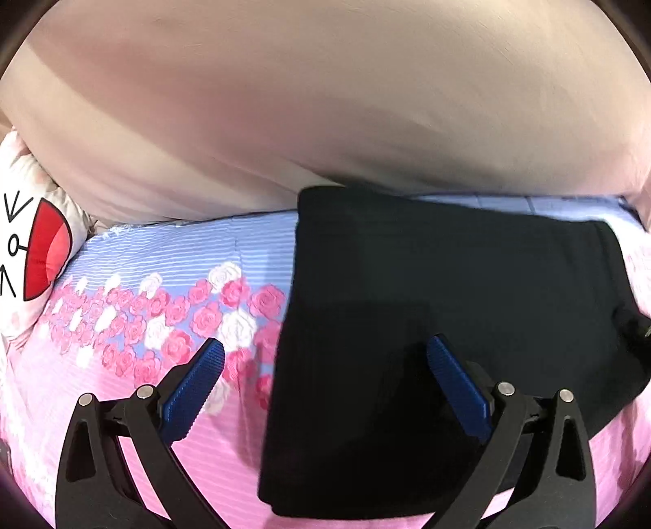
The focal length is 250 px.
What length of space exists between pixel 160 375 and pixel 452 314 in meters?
0.217

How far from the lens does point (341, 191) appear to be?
0.635 feet

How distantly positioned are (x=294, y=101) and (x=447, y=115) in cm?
9.1

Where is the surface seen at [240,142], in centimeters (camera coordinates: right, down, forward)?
(-6.5, -9.4, 17.0)

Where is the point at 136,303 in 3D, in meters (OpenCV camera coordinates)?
(-0.205, 0.043, 0.214)

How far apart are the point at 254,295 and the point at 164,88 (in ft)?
0.585

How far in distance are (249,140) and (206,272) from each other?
5.27 inches

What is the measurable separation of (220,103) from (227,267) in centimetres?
14.9

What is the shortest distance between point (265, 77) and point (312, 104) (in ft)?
0.109

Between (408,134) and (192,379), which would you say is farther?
(408,134)

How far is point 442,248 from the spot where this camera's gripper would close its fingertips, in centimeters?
9.5

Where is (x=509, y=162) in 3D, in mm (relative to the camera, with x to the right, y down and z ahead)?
(140, -77, 139)

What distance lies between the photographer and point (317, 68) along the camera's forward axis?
101mm

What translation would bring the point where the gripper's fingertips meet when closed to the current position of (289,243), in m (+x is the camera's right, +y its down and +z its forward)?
(-0.032, -0.055, 0.106)

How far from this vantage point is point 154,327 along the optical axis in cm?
19.0

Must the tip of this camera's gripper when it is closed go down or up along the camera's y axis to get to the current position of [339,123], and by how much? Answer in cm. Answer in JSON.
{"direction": "up", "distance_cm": 12.3}

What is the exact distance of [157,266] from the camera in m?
0.249

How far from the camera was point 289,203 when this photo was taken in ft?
0.837

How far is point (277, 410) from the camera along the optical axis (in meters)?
0.116

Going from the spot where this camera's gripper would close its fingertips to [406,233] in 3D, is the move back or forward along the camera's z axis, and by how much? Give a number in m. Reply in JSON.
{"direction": "forward", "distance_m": 0.034}

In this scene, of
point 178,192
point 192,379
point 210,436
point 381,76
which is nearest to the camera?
point 192,379

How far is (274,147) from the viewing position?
17.3 cm

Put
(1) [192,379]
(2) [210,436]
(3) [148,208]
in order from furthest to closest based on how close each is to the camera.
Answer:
(3) [148,208]
(2) [210,436]
(1) [192,379]

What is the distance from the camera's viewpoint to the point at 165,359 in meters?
0.166

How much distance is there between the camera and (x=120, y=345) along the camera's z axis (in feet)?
0.583

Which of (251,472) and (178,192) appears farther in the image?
(178,192)
